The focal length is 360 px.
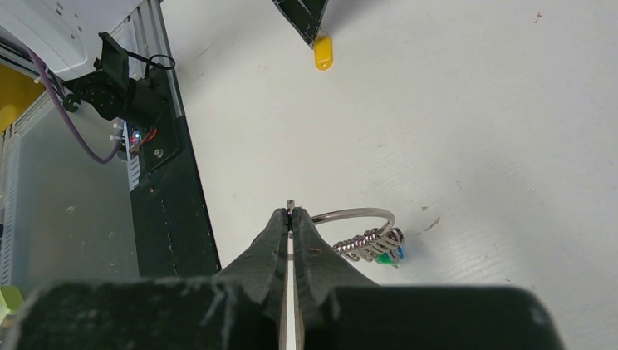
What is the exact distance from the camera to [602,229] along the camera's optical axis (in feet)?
0.880

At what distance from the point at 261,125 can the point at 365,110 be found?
0.457ft

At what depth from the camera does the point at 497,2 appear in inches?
14.18

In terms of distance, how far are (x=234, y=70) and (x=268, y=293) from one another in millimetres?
492

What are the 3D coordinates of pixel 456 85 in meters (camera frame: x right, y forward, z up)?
(0.143, 0.353, 0.087)

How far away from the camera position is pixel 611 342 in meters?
0.248

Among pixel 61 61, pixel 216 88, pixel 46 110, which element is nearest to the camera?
pixel 61 61

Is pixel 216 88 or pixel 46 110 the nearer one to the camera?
pixel 216 88

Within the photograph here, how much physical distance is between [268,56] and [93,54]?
0.724ft

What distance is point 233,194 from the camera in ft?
1.450

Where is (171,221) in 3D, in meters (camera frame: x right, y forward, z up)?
(-0.188, 0.480, -0.063)

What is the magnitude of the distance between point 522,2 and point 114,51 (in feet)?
1.598

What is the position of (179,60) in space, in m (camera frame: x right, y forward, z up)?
(-0.219, 0.591, 0.193)

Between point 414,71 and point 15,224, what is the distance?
79.4 centimetres

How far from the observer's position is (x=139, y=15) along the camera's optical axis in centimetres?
69.8

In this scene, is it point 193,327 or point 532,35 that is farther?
point 532,35

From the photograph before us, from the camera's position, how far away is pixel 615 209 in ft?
0.880

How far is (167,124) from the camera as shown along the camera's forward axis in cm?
54.1

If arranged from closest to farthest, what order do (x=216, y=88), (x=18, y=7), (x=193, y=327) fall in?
1. (x=193, y=327)
2. (x=18, y=7)
3. (x=216, y=88)

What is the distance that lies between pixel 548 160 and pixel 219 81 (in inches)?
16.38

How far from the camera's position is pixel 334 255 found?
94 mm

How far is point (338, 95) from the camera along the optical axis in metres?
0.415

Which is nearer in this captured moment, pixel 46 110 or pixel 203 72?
pixel 203 72
